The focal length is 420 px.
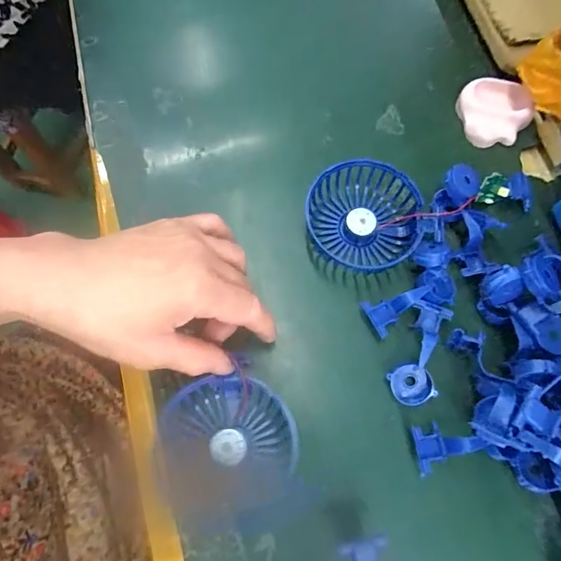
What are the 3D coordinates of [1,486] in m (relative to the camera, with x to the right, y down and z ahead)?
(-0.176, 0.130, 0.268)

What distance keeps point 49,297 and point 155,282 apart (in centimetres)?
5.5

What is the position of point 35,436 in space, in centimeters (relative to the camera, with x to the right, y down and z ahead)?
(-17.9, 11.4, 30.9)

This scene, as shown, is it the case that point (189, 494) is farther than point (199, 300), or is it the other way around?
point (189, 494)

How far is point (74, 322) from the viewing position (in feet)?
0.730

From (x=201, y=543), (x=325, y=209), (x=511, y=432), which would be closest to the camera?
(x=511, y=432)

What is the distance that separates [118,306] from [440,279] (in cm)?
23.5

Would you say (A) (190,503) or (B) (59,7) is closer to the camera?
(A) (190,503)

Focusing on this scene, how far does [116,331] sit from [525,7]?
17.61 inches

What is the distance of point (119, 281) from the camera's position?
22.2 cm

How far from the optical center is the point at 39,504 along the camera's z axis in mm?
282

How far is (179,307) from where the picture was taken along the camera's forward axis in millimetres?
230

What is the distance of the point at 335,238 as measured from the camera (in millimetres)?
344

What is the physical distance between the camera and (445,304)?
1.050ft

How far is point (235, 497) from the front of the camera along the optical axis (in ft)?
0.951

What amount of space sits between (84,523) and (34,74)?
2.247 feet

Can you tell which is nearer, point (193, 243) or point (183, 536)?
point (193, 243)

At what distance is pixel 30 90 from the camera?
2.347 feet

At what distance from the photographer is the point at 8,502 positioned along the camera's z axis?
26.4 centimetres

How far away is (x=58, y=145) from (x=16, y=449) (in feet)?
3.140

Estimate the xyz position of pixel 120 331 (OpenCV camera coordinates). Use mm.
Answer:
(-86, 27, 227)

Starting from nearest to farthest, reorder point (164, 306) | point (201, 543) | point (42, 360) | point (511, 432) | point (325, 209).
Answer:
point (164, 306), point (511, 432), point (201, 543), point (325, 209), point (42, 360)

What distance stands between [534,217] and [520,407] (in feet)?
0.594
